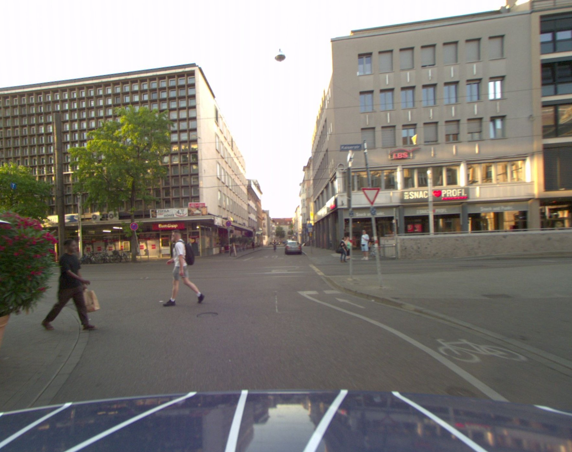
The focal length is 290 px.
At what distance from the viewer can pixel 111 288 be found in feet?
34.5

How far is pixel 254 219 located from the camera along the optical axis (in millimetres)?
67939

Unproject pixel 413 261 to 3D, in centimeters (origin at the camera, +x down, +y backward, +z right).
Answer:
(216, -1859, 731)

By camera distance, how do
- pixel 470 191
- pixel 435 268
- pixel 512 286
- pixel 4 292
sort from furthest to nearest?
pixel 470 191 → pixel 435 268 → pixel 512 286 → pixel 4 292

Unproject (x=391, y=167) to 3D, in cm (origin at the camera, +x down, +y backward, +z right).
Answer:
(-487, -2691, 863)

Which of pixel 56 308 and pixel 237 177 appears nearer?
pixel 56 308

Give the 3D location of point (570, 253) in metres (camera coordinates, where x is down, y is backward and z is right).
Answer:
(1.55, -18.02, 14.93)

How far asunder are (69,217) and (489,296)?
3046 cm

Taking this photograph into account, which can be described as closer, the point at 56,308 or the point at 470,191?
the point at 56,308

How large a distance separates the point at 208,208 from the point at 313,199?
2803 centimetres

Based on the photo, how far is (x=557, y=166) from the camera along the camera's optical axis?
26.8 metres

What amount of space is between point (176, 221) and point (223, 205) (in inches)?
347

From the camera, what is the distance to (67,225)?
24.0m

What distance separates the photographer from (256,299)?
25.9ft

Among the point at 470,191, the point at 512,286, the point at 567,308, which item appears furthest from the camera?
the point at 470,191

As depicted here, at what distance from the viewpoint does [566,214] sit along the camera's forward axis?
30.7 metres

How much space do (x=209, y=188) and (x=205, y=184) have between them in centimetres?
154

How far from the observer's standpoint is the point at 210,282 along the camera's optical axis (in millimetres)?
11843

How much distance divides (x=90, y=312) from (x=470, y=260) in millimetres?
18922

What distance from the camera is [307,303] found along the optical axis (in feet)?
24.3

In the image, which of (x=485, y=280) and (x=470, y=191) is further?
(x=470, y=191)

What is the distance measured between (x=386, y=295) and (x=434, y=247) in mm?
12961

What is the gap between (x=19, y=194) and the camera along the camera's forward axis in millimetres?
20866
